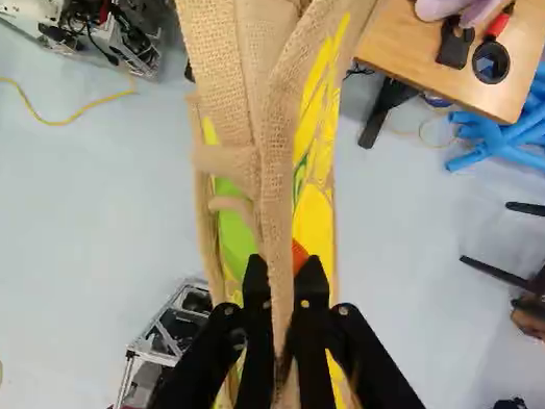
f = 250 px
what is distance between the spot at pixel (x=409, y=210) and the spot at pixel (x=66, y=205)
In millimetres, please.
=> About 1708 millimetres.
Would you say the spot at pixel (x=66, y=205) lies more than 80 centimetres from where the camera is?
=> Yes.
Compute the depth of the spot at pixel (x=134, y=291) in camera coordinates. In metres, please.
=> About 1.297 metres.
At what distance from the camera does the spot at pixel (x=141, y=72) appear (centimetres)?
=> About 110.1 centimetres.
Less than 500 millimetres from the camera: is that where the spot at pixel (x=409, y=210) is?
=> No.
